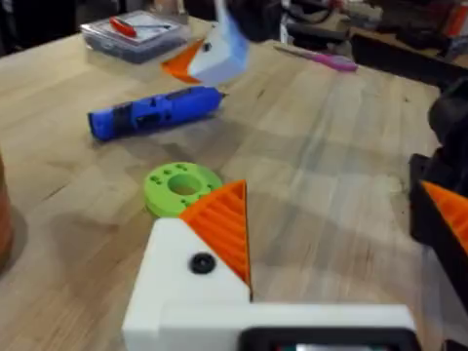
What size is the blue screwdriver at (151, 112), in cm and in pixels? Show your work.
Physical span ≈ 20.6 cm
Endpoints: (91, 127), (224, 96)
Apparent span = sqrt((224 - 91)^2 + (127 - 96)^2) = 137 px
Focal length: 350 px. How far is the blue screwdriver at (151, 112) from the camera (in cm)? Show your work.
Distance from the camera = focal length * physical span / apparent span = 350 * 20.6 / 137 = 52.6 cm
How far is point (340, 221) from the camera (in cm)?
42.6
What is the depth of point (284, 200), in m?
0.44
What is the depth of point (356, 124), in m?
0.64
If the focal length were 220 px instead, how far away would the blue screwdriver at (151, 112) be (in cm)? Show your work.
Distance from the camera = focal length * physical span / apparent span = 220 * 20.6 / 137 = 33.1 cm
